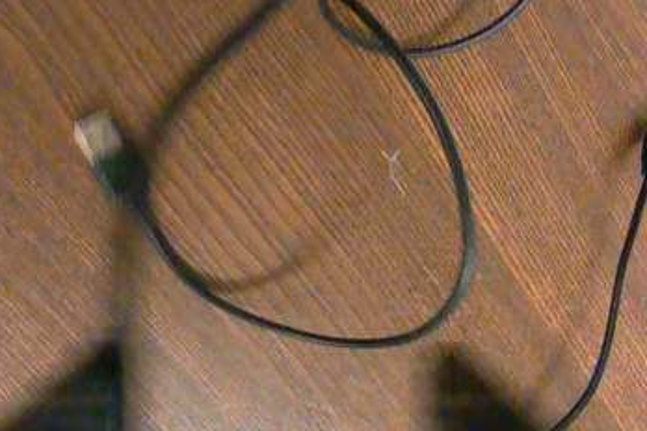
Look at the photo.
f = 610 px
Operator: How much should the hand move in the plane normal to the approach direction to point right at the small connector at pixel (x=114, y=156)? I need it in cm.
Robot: left 6.5 centimetres / down 2.6 centimetres
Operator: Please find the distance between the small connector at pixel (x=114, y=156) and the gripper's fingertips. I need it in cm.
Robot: ~14.8 centimetres
